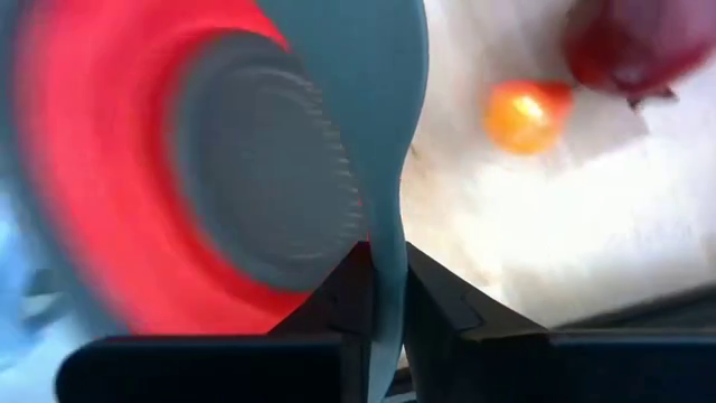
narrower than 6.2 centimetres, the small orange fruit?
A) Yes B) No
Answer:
A) Yes
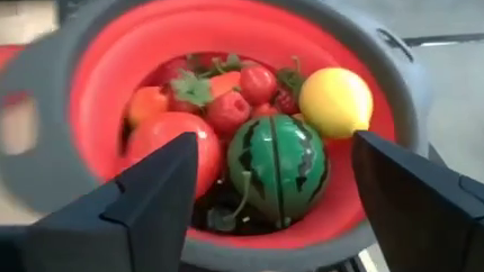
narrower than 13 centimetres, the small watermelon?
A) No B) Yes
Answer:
B) Yes
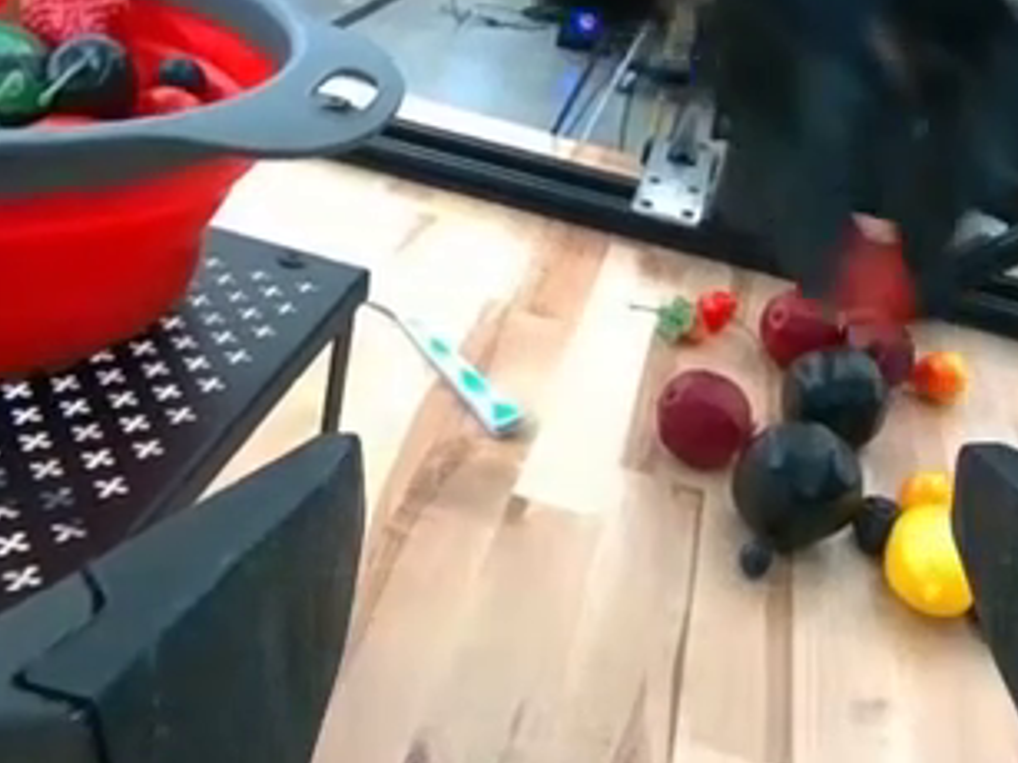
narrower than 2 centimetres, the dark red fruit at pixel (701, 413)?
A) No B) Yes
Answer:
A) No
